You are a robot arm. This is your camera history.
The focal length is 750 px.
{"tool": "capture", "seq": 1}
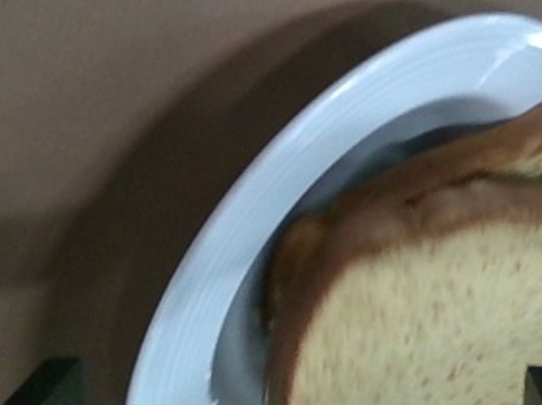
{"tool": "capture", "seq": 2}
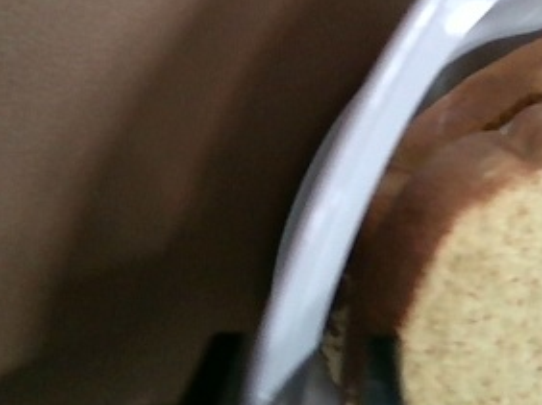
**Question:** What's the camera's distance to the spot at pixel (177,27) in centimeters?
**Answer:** Approximately 13.9 cm.

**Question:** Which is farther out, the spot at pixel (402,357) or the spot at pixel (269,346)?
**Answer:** The spot at pixel (402,357).

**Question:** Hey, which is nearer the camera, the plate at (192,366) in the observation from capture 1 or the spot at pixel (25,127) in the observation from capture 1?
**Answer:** The spot at pixel (25,127) in the observation from capture 1.

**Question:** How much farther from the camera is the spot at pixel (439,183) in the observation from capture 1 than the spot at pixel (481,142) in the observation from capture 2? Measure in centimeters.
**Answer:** 7.9 cm.

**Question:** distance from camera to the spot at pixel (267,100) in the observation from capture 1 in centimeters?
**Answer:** Approximately 22.9 cm.

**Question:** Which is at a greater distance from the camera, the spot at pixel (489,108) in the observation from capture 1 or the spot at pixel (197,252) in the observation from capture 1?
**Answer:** The spot at pixel (489,108) in the observation from capture 1.

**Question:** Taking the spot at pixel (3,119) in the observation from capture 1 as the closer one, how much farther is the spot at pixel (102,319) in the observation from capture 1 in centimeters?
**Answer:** Approximately 5.4 cm.

